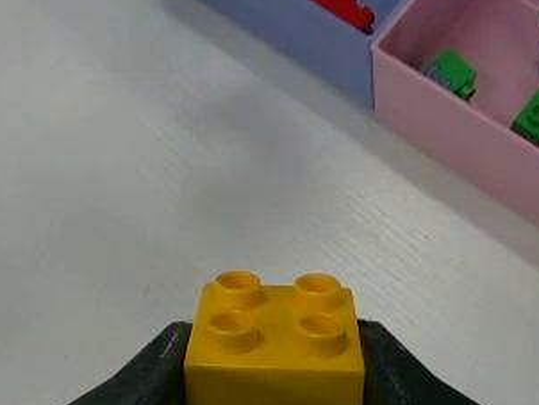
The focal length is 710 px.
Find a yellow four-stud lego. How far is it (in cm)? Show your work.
Position in the image: (272, 366)
Opposite edges: (186, 360), (363, 367)
Size in pixels = √((363 − 186)² + (367 − 360)²) = 177 px
Real size ≈ 3.0 cm
Depth = focal length × real size / size in pixels = 710 × 3.0 / 177 = 12.0 cm
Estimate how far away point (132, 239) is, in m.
0.369
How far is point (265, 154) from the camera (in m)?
0.373
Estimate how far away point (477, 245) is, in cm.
34.2
